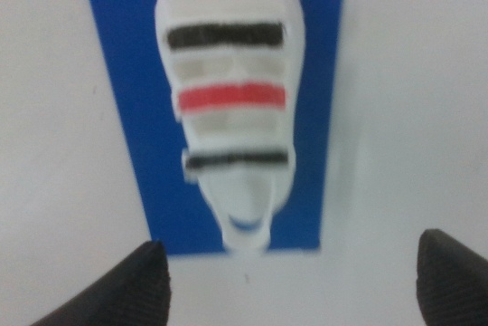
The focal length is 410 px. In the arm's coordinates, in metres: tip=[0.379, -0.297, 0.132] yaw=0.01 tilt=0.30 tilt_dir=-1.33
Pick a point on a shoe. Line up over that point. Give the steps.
Shoe: at (232, 118)
Where the gripper would land: (281, 131)
Error right in the picture: about -0.019 m
Error up in the picture: about 0.008 m
Picture right, in the arm's axes = (cos(yaw), sin(yaw)) = (cos(0.01), sin(0.01)) = (1.000, 0.010)
Picture up, in the arm's axes = (-sin(yaw), cos(yaw)) = (-0.010, 1.000)
Move = error right * picture right + error up * picture up = -0.019 * (1.000, 0.010) + 0.008 * (-0.010, 1.000) = (-0.019, 0.008) m
New position = tip + move = (0.379, -0.297) + (-0.019, 0.008) = (0.360, -0.289) m
Length of the move = sqrt((-0.019)^2 + 0.008^2) = 0.021 m
Lined up already (within 0.02 m)? 0.021 >= 0.02, so no
